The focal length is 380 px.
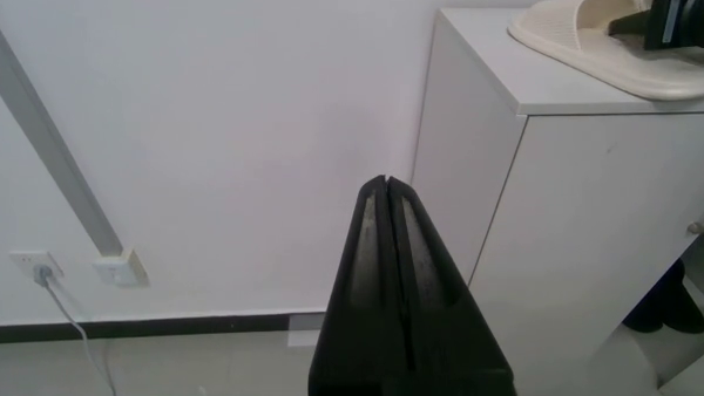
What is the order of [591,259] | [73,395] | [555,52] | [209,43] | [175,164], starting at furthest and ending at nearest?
1. [73,395]
2. [175,164]
3. [209,43]
4. [591,259]
5. [555,52]

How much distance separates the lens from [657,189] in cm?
40.5

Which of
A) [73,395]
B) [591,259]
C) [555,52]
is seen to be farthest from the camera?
[73,395]

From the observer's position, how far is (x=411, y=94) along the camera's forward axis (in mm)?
635

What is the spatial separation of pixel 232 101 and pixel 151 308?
0.598m

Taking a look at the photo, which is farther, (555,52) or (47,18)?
(47,18)

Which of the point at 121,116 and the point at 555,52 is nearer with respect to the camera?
the point at 555,52

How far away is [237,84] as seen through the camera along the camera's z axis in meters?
0.607

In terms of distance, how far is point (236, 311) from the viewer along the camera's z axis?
952mm

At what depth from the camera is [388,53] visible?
59.7 cm

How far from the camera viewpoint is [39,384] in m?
0.892

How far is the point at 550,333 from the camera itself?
1.965 feet

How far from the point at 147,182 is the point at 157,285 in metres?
0.294

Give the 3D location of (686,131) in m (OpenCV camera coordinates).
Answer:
(0.320, -0.063, 0.358)

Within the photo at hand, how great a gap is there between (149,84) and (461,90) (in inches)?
18.38

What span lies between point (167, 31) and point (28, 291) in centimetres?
70.3

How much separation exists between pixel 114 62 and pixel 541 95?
22.90 inches

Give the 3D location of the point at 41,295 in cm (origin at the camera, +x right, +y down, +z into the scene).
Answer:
(-70.4, 22.3, 85.9)

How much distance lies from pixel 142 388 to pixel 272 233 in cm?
51.7

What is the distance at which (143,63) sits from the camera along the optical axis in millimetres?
575

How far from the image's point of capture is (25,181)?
0.673 metres

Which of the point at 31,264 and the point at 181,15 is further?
the point at 31,264

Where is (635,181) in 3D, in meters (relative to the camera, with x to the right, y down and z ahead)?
(0.296, -0.018, 0.393)
